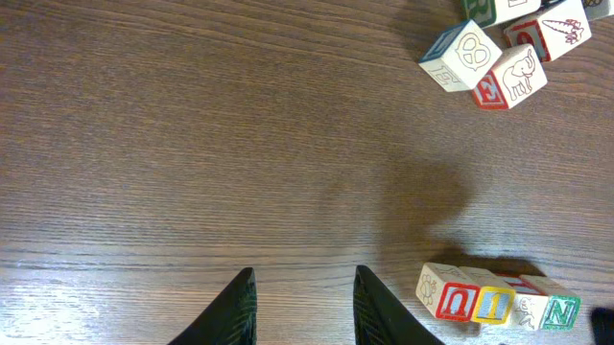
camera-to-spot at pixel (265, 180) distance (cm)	22.0
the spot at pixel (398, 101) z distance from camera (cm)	22.2
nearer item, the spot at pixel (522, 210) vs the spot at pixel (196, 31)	spot at pixel (196, 31)
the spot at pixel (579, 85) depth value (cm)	23.9
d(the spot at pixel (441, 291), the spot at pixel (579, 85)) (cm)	19.2
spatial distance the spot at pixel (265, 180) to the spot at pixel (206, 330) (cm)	16.2
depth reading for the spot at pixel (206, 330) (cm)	6.0
